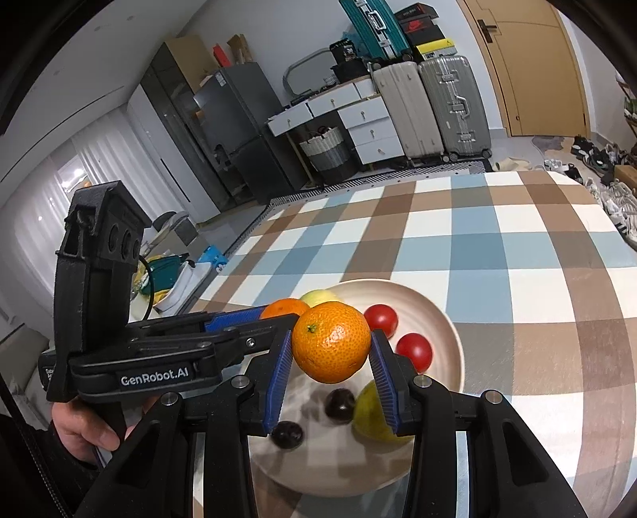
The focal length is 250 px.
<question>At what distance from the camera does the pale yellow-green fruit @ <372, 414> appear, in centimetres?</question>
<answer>12.4 cm.</answer>
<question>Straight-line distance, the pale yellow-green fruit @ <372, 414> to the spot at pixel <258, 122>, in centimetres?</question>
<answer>roughly 226.3 cm</answer>
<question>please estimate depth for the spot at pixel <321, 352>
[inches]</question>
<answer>4.0 in from the camera.</answer>
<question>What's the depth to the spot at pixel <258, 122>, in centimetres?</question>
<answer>About 176.1 cm from the camera.</answer>
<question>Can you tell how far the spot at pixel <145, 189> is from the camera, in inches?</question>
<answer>Around 102.1 in.</answer>
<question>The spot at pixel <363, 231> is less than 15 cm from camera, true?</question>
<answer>No</answer>
